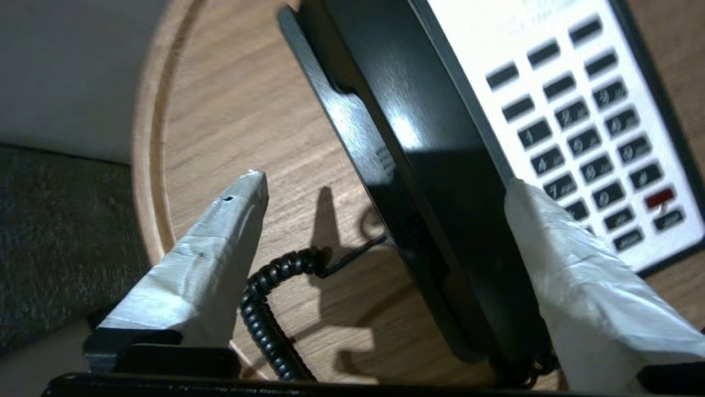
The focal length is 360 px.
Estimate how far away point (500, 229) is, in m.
0.16
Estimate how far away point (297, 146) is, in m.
0.24
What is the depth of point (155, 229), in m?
0.23
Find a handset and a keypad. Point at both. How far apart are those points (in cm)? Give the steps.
Handset: at (434, 181), depth: about 16.0 cm
Keypad: at (594, 126), depth: about 16.6 cm
Offset in the image plane: about 8.1 cm
Depth offset = 16.6 - 16.0 = 0.6 cm
Straight-line distance = sqrt(offset in the image plane^2 + depth offset^2) = sqrt(8.1^2 + 0.6^2) = 8.1 cm
